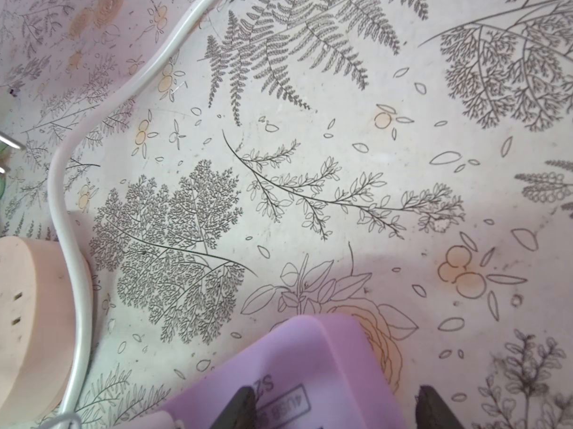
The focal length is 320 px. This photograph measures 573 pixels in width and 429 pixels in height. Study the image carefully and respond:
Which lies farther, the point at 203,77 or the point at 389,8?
the point at 203,77

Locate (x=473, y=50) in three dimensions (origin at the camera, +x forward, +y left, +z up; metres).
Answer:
(0.118, -0.074, 0.061)

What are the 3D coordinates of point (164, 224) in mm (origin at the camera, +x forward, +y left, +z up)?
(192, 66, -6)

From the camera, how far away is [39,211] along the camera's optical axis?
272mm

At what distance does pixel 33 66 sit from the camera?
0.349m

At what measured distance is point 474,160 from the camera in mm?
108

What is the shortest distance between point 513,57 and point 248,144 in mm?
123

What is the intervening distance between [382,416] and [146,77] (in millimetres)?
239

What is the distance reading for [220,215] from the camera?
6.73 inches

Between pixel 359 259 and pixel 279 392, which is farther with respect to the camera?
pixel 359 259

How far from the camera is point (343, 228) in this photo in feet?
0.431

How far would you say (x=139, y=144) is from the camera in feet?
0.733

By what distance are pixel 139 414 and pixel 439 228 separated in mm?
165

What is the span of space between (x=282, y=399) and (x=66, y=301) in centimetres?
15.8

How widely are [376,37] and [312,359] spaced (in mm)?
132

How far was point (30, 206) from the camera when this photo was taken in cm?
28.2

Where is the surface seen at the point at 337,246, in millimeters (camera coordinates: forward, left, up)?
(131, -22, -13)

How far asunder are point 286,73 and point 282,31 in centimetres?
2.6

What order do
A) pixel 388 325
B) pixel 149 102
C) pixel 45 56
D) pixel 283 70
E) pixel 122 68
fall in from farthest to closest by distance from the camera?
pixel 45 56 > pixel 122 68 > pixel 149 102 > pixel 283 70 > pixel 388 325

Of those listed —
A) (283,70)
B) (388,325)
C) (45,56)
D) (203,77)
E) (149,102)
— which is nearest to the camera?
(388,325)

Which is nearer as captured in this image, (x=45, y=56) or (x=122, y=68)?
(x=122, y=68)

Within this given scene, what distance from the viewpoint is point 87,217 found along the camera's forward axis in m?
0.236

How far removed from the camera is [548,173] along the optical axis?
9.4 centimetres
